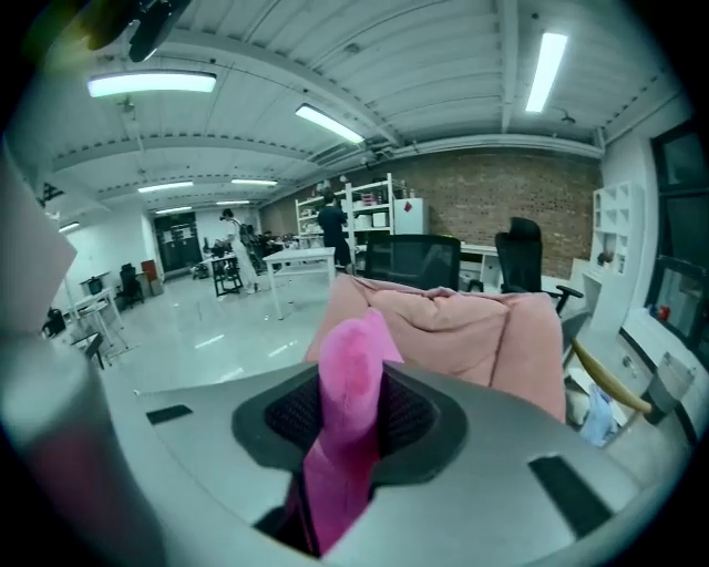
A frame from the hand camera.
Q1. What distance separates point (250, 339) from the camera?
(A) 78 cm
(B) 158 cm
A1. (B) 158 cm

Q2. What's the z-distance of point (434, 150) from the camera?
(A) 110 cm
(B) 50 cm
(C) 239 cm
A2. (C) 239 cm

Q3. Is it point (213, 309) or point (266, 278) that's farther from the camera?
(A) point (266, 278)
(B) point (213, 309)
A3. (A) point (266, 278)

